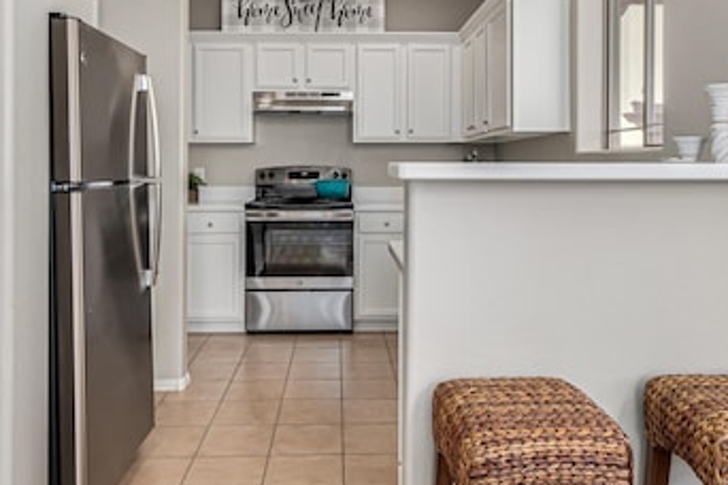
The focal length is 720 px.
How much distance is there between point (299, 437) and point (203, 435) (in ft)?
1.44

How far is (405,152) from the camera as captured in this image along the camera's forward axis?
5689mm

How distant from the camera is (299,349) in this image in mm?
4873

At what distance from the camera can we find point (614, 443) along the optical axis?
1534mm

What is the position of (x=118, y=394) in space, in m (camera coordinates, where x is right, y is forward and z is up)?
(-0.85, 2.55, -0.52)

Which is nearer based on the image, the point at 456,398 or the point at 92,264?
the point at 456,398

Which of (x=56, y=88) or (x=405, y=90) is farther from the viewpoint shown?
(x=405, y=90)

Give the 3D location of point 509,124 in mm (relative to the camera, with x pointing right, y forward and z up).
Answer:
(820, 4035, 671)

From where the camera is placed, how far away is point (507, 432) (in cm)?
152

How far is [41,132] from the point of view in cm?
197

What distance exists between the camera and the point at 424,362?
1882 mm

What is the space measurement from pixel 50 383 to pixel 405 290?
1.11m

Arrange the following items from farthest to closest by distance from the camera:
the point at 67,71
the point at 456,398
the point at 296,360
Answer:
1. the point at 296,360
2. the point at 67,71
3. the point at 456,398

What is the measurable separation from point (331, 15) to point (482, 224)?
154 inches

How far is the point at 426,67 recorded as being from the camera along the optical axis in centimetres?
536

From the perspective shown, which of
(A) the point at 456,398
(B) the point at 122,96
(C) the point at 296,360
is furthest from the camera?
(C) the point at 296,360

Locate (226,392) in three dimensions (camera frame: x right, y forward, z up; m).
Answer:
(-0.74, 3.97, -0.79)

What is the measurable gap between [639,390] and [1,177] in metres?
1.68

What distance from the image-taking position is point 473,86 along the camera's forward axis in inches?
193

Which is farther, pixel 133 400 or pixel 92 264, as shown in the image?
pixel 133 400

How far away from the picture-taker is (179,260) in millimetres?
4004

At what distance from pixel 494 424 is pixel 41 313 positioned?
4.13ft

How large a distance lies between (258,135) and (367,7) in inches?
51.0
